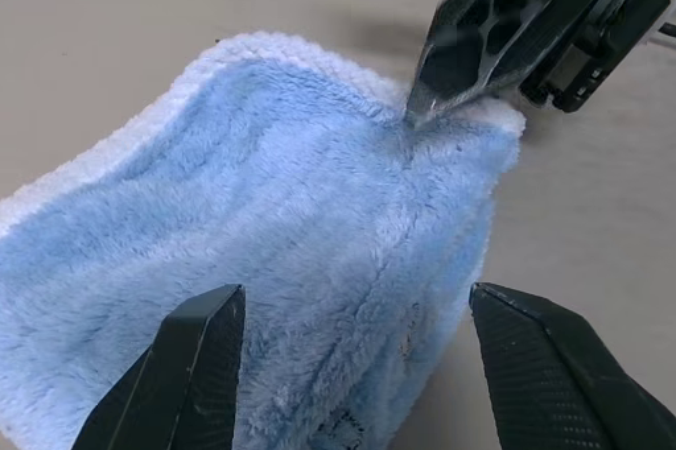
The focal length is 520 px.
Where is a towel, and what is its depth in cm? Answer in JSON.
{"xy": [283, 271], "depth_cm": 13.4}
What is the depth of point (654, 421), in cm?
6.2
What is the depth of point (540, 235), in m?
0.18
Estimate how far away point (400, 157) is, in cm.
16.0
